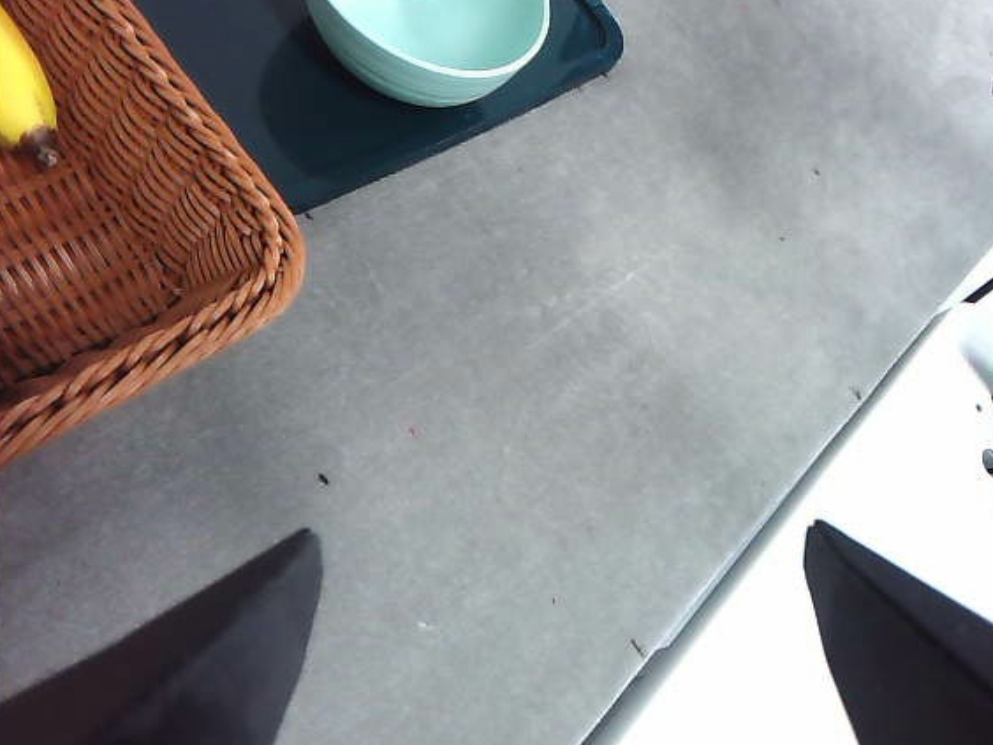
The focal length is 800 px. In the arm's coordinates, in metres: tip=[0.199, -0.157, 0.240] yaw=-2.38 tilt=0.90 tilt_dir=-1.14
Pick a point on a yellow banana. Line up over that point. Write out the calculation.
Yellow banana: pixel (22, 108)
Where the gripper would land: (346, 682)
Offset right in the image ≈ -0.144 m
Offset up in the image ≈ 0.175 m
Image right, in the arm's axes = (cos(yaw), sin(yaw)) = (cos(-2.38), sin(-2.38)) = (-0.724, -0.690)
Image up, in the arm's axes = (-sin(yaw), cos(yaw)) = (0.690, -0.724)
Move = offset right · image right + offset up · image up = -0.144 · (-0.724, -0.690) + 0.175 · (0.690, -0.724) = (0.225, -0.027) m
Target = tip + move = (0.199, -0.157) + (0.225, -0.027) = (0.424, -0.184) m
Length of the move = √(0.225² + (-0.027)²) = 0.227 m
Lined up before moving (within 0.02 m)? 0.227 ≥ 0.02, so no
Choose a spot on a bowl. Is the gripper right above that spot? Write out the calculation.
Bowl: pixel (433, 14)
Where the gripper would land: (346, 682)
Offset right in the image ≈ 0.001 m
Offset up in the image ≈ 0.337 m
Image right, in the arm's axes = (cos(yaw), sin(yaw)) = (cos(-2.38), sin(-2.38)) = (-0.724, -0.690)
Image up, in the arm's axes = (-sin(yaw), cos(yaw)) = (0.690, -0.724)
Move = offset right · image right + offset up · image up = 0.001 · (-0.724, -0.690) + 0.337 · (0.690, -0.724) = (0.232, -0.245) m
Target = tip + move = (0.199, -0.157) + (0.232, -0.245) = (0.431, -0.402) m
Length of the move = √(0.232² + (-0.245)²) = 0.337 m
Lined up (within 0.02 m)? 0.337 ≥ 0.02, so no
